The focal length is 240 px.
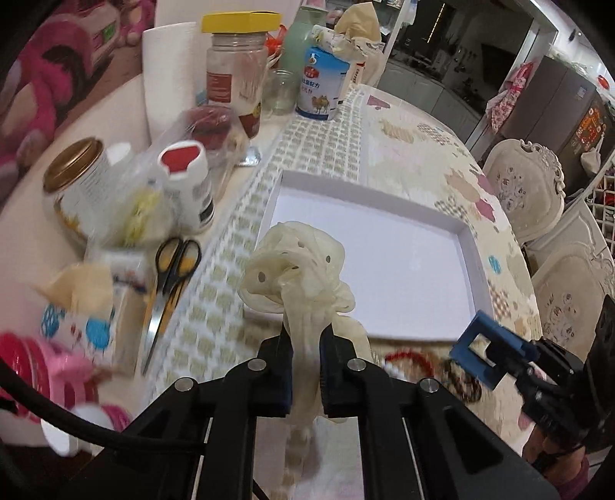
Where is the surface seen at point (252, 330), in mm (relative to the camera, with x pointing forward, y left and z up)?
(232, 57, -74)

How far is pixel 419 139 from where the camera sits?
22.43 inches

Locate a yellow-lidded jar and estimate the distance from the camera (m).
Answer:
[236,65], 0.267 m

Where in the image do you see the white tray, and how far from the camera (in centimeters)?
[466,247], 35.1 centimeters

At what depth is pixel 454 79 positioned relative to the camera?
7.089 feet

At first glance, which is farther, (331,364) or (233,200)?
(233,200)

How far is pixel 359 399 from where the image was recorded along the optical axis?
0.225 feet

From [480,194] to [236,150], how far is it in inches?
23.83

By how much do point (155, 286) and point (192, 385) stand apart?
0.690 feet

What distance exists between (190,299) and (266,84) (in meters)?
0.48

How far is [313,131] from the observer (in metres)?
0.46

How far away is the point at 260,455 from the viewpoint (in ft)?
0.54

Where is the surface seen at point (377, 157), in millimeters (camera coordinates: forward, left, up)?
(450, -146, 211)

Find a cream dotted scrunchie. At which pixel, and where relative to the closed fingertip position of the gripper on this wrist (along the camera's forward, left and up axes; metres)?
[298, 270], offset (-0.022, 0.004, 0.029)

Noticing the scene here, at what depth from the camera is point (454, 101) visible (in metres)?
1.99

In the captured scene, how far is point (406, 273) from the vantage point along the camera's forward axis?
305 mm

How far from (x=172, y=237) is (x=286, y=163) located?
0.734ft

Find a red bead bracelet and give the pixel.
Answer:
(406, 360)

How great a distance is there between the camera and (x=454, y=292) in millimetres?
307

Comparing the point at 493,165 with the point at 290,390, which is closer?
the point at 290,390

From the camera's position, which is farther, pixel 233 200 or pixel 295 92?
pixel 295 92
